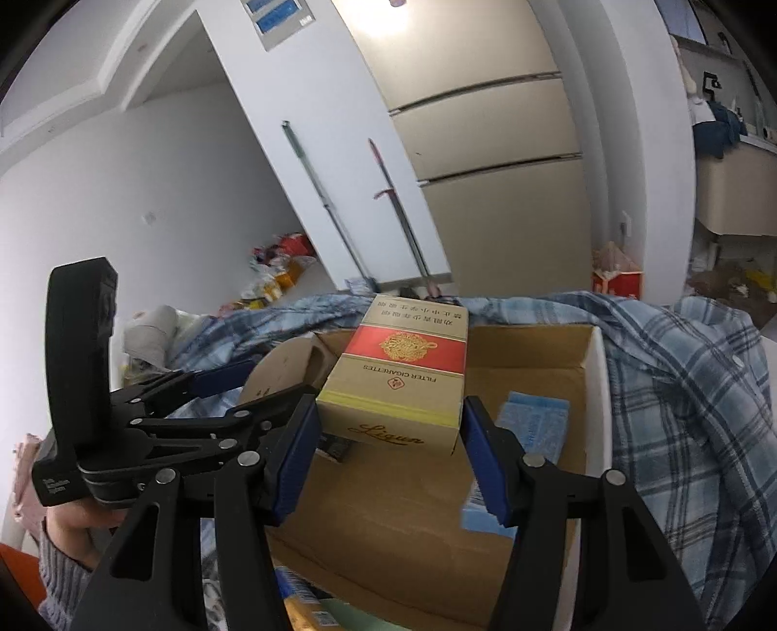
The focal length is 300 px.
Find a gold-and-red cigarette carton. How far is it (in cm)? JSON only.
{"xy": [397, 369], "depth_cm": 12.6}
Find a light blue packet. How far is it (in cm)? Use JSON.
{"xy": [533, 427], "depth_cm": 14.7}
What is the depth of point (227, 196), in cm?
251.0
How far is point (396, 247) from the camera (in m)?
1.69
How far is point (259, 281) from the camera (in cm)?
269.3
